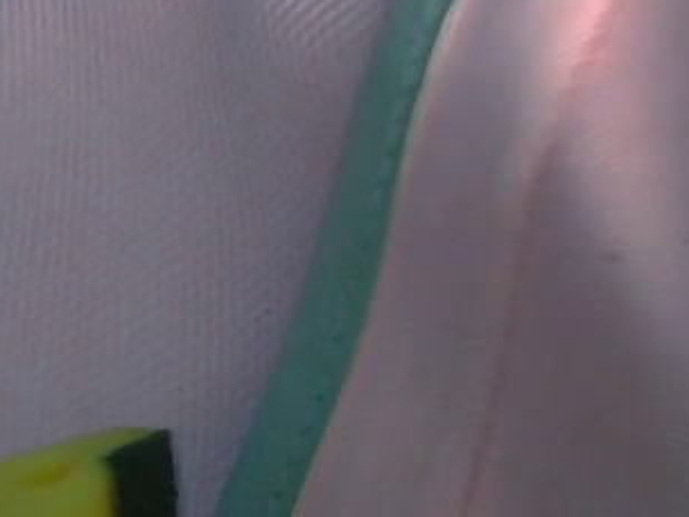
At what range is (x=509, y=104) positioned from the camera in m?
0.113

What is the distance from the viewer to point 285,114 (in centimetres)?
12.9

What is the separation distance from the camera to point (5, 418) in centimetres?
13.8

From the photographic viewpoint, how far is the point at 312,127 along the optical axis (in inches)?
5.00

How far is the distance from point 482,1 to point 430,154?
0.074ft

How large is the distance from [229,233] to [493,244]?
0.040 meters

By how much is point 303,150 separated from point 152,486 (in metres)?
0.051

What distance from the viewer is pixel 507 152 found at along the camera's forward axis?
0.369ft

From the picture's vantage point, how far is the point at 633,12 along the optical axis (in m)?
0.112

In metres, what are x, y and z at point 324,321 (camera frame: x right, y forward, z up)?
(-0.002, 0.116, -0.008)

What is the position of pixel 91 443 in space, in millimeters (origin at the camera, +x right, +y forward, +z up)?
(-24, 92, -18)

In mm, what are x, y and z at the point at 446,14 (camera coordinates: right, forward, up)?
(14, 116, 33)

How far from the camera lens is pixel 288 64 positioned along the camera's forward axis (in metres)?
0.129

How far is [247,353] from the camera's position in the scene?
126mm

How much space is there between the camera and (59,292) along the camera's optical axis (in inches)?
5.42

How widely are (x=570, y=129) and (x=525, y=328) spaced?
1.05 inches
